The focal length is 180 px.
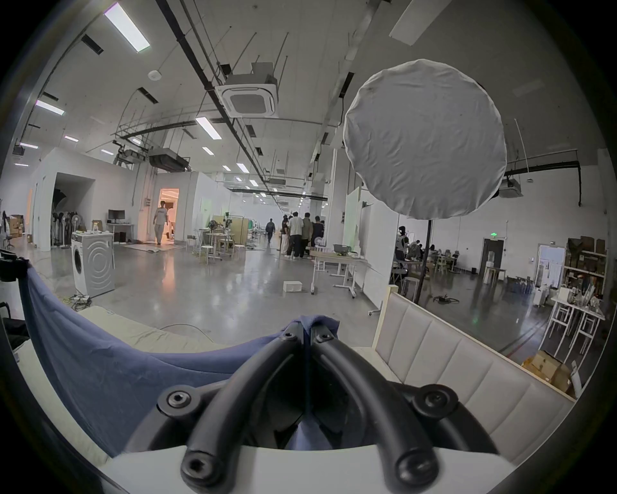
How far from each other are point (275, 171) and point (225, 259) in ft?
15.262

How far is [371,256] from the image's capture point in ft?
10.481

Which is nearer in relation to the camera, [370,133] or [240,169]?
[370,133]

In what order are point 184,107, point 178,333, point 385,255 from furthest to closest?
point 184,107 > point 385,255 > point 178,333

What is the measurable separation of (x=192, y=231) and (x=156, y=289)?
4425mm

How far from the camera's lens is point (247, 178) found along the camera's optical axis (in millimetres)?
7321

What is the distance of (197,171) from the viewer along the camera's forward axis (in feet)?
21.219

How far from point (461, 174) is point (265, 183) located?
753.9 cm

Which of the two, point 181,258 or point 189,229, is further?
point 189,229

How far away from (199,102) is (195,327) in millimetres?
6062

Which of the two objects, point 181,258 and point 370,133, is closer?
point 370,133

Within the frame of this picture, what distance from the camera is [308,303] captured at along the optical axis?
2.818 metres

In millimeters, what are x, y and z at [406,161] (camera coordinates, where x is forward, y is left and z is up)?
(743, -476, 413)

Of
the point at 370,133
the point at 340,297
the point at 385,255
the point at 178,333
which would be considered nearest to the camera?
the point at 370,133

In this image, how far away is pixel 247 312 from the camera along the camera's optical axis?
225.5 centimetres

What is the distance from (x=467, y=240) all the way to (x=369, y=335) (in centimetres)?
807.5

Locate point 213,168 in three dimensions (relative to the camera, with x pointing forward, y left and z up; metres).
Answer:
(6.838, 4.183, 3.468)

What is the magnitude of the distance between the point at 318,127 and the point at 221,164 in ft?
14.581

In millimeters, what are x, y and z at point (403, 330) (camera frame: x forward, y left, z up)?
(710, -435, -383)

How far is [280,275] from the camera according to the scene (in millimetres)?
4231

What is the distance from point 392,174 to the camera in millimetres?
831

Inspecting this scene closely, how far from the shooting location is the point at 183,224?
5983 mm

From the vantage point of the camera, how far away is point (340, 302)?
9.648 feet
